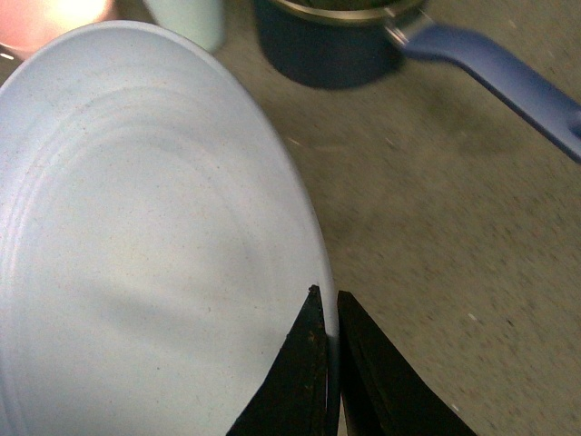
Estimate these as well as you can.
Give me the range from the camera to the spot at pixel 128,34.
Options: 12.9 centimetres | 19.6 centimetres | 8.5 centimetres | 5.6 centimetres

12.9 centimetres

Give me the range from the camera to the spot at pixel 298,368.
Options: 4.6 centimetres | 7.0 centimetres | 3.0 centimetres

7.0 centimetres

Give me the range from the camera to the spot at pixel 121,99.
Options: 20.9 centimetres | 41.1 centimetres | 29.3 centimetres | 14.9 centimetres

14.9 centimetres

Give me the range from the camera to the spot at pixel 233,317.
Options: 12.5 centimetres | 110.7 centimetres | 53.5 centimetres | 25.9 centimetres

12.5 centimetres

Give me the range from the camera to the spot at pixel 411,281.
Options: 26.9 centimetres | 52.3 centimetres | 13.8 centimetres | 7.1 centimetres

26.9 centimetres

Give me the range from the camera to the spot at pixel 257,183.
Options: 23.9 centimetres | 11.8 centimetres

11.8 centimetres

